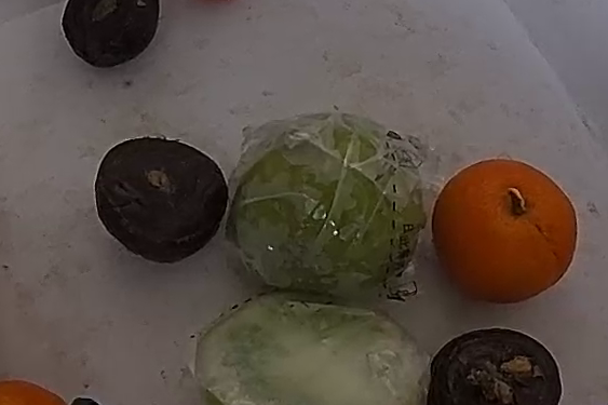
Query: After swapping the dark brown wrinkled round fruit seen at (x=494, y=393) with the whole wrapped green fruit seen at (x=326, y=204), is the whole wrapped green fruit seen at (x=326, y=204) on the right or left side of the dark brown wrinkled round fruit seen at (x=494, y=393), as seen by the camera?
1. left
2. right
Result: 2
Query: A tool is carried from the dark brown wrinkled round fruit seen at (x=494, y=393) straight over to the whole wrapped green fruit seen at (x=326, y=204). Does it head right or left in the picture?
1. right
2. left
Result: 2
